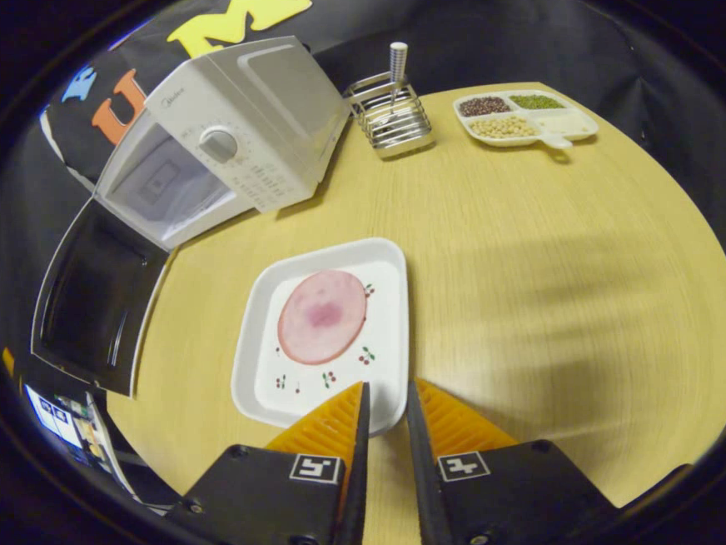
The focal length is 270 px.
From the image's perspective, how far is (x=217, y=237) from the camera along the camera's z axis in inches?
15.30

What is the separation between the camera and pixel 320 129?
30.8 cm

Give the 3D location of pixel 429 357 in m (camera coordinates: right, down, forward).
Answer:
(0.041, 0.061, 0.154)

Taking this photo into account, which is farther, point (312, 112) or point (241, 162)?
point (312, 112)

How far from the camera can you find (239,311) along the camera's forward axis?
0.857 ft

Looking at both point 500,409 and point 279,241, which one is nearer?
point 500,409

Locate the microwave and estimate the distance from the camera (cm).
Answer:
(258, 116), 20.2 cm

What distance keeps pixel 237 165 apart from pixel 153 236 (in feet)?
1.09

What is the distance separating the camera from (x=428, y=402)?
113mm

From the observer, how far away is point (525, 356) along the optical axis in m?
0.13

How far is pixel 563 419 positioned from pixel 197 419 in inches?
13.15

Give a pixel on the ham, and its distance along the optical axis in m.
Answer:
[322,316], 0.197 m

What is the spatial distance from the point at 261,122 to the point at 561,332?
1.028ft

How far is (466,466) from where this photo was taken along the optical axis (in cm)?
5.5

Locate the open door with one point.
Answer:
[95,307]

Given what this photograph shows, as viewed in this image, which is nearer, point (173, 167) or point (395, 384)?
point (395, 384)

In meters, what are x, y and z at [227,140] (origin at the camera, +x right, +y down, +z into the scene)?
(-0.135, -0.149, 0.207)

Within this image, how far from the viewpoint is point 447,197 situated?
0.715 ft

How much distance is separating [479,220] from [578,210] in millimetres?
87

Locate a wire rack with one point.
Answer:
(395, 120)

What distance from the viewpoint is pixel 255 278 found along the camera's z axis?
0.28 m
